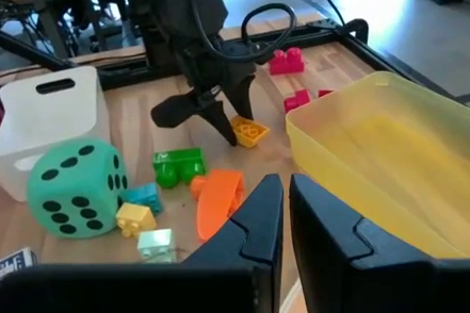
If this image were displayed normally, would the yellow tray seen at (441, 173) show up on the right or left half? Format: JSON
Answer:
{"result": "right"}
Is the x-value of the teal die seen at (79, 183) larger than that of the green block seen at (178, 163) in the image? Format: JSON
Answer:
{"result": "no"}
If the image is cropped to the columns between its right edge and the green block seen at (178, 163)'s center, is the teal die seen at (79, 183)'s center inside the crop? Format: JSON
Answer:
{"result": "no"}
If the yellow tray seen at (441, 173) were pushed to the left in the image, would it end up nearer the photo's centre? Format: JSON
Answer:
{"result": "yes"}
